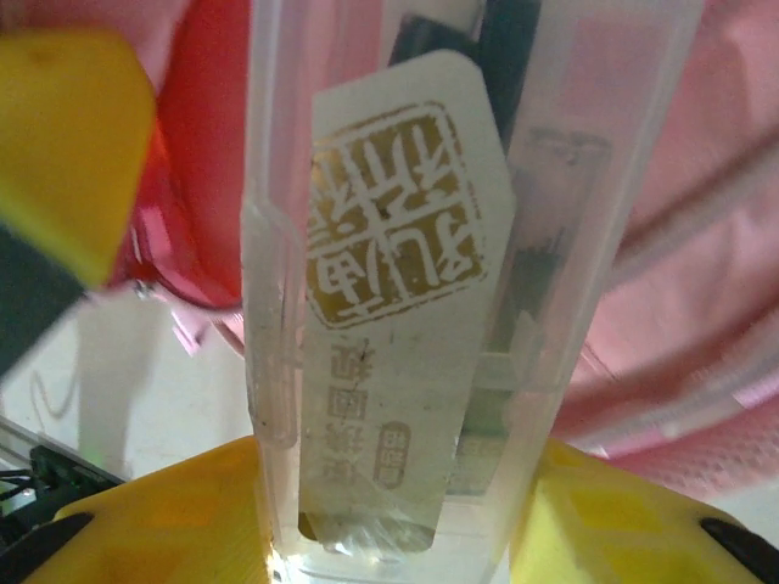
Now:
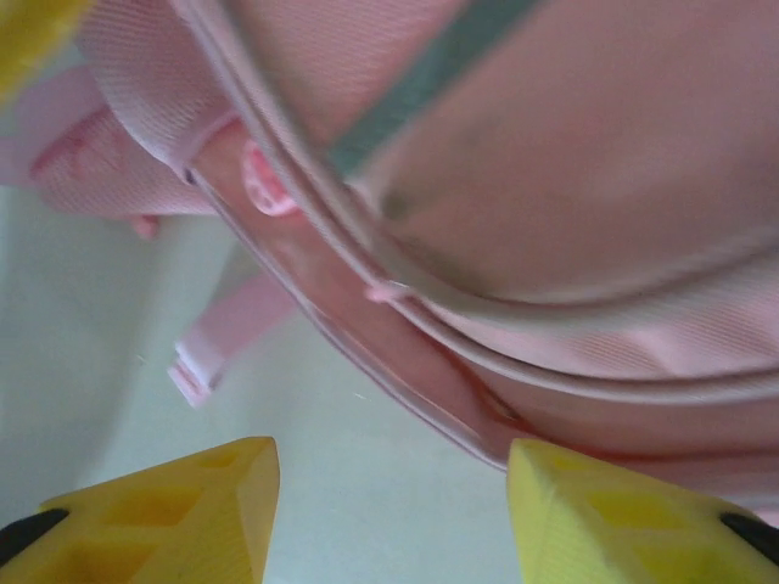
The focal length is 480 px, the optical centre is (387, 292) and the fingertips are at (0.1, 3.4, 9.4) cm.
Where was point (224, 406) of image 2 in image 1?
[207, 356]
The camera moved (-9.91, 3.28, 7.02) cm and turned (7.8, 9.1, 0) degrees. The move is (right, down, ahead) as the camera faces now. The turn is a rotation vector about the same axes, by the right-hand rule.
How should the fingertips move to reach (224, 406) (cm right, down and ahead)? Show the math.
Match in image 1: (207, 356)
Lens distortion: small
Corrected for the turn = (207, 356) rotated by (-7.8, -9.1, 0) degrees = (107, 432)
Disparity in x = 107 - 224 = -117 px
Pixels from centre = 107 - 387 = -280 px
Depth = (focal length × move right - pixels from centre × move ahead) / disparity = (480 × (-9.91) - (-280) × 7.02) / (-117) = (-4756.8 - (-1965.6)) / (-117) = -2791.2 / (-117) = 23.9 cm
Right of the camera = (x - centre x) × depth / focal length = (224 - 387) × 23.9 / 480 = -8.1 cm
Down from the camera = (y - centre y) × depth / focal length = (406 - 292) × 23.9 / 480 = 5.7 cm
From the fingertips = (right, down, depth) - fingertips = (-8.1, 5.7, 23.9) - (0.1, 3.4, 9.4) = (-8.2, 2.3, 14.5) cm
Between the fingers? no
